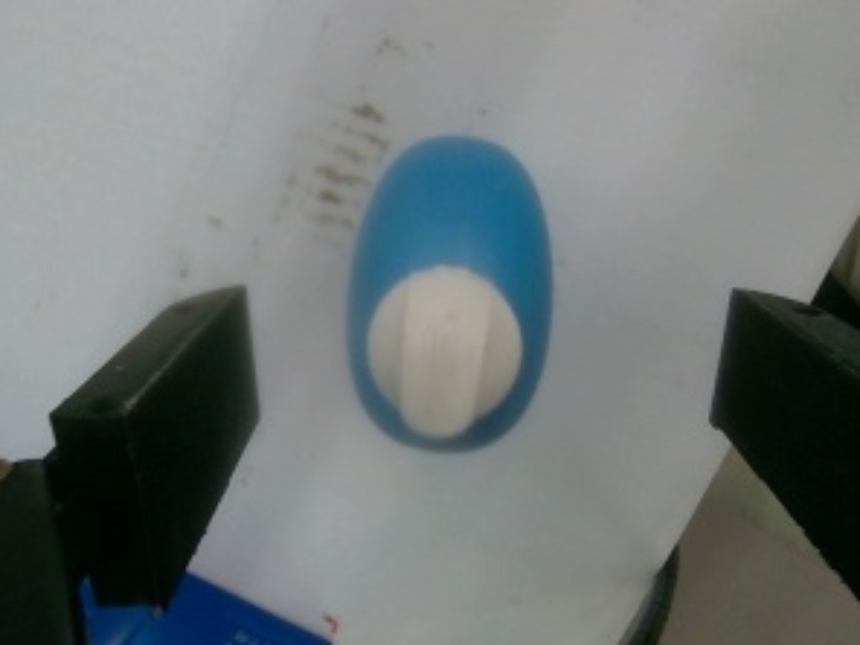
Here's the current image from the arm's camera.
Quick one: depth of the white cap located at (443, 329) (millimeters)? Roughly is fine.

125 mm

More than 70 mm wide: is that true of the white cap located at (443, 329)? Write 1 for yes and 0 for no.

0

